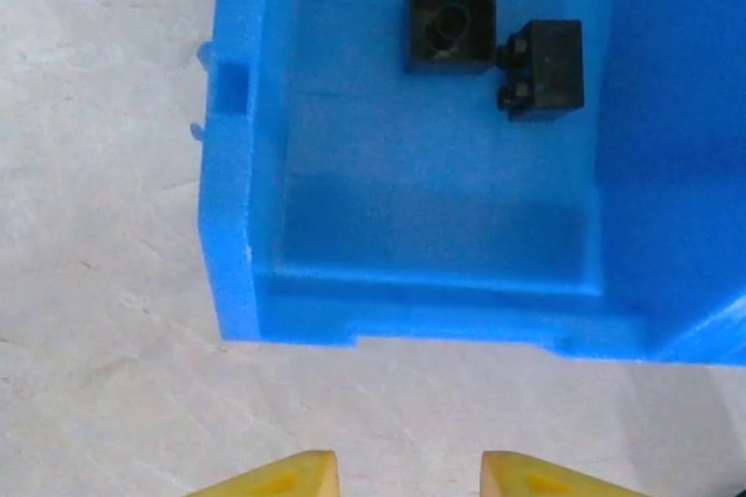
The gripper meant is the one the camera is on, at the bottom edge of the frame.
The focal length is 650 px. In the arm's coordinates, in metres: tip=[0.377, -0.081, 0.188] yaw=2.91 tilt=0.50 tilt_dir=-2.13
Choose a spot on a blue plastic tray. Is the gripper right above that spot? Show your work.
Blue plastic tray: at (662, 222)
Spot straight below the gripper: (334, 336)
Gap right in the picture ~ 0.105 m
Gap up in the picture ~ 0.041 m
Picture right, in the arm's axes = (cos(yaw), sin(yaw)) = (cos(2.91), sin(2.91)) = (-0.973, 0.230)
Picture up, in the arm's axes = (-sin(yaw), cos(yaw)) = (-0.230, -0.973)
Move = gap right * picture right + gap up * picture up = 0.105 * (-0.973, 0.230) + 0.041 * (-0.230, -0.973) = (-0.112, -0.016) m
New position = tip + move = (0.377, -0.081) + (-0.112, -0.016) = (0.265, -0.097) m
Distance to move = sqrt((-0.112)**2 + (-0.016)**2) = 0.113 m
Lined up (within 0.02 m)? 0.113 >= 0.02, so no
